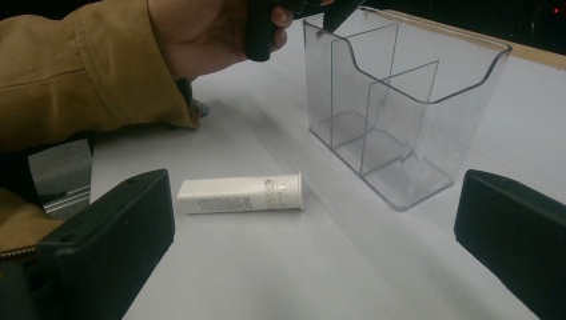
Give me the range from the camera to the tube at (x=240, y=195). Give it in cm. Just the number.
20
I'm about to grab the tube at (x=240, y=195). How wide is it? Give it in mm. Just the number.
24
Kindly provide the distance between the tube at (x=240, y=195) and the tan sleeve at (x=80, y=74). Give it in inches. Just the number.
7
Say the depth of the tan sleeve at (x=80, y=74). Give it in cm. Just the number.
24
